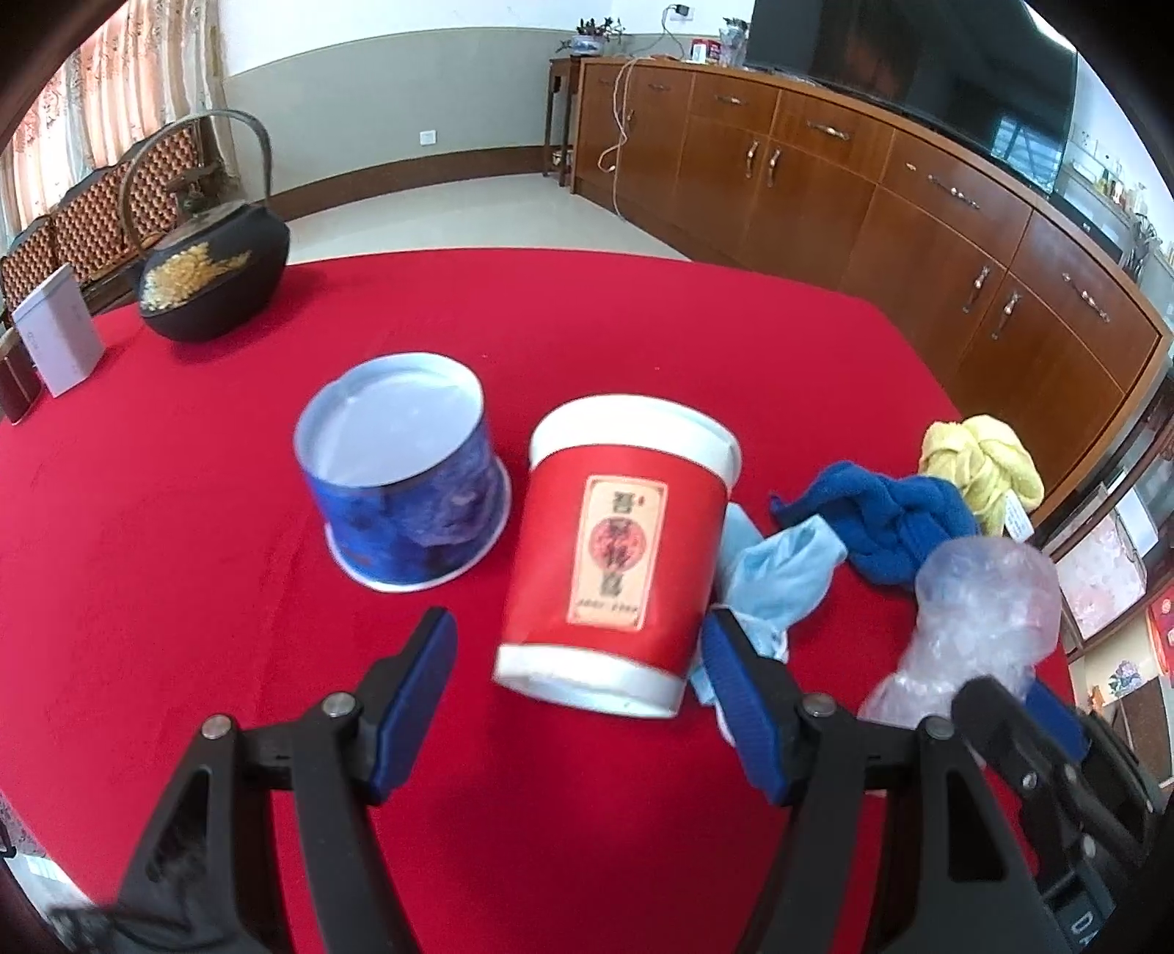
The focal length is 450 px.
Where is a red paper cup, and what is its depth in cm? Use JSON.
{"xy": [633, 478], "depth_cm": 11.6}
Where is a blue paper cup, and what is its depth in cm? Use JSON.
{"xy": [409, 485], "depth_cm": 12.8}
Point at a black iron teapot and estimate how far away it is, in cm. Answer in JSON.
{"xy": [246, 249], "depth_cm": 22.4}
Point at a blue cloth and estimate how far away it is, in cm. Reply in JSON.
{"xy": [890, 525], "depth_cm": 15.5}
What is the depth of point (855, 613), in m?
0.16
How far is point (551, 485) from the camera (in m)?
0.12
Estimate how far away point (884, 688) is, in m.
0.10
